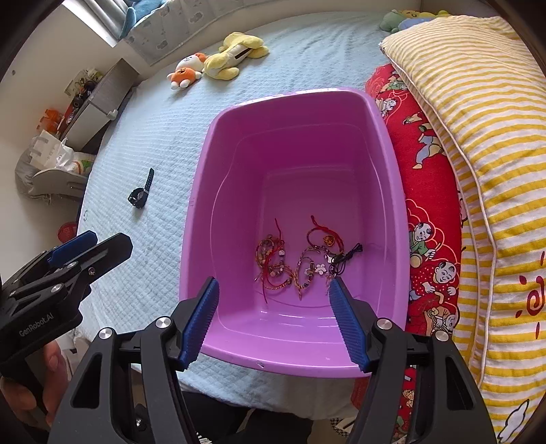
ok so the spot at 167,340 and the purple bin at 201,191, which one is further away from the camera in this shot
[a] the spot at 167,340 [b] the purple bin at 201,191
[b]
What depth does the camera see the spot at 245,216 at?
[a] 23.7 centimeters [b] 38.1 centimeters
[b]
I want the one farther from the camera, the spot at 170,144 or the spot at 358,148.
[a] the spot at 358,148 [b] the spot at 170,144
[b]
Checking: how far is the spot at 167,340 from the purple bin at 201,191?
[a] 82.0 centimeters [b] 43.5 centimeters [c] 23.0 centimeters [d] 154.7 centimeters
[c]
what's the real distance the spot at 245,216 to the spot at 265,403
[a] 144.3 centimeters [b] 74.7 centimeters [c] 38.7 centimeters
[c]
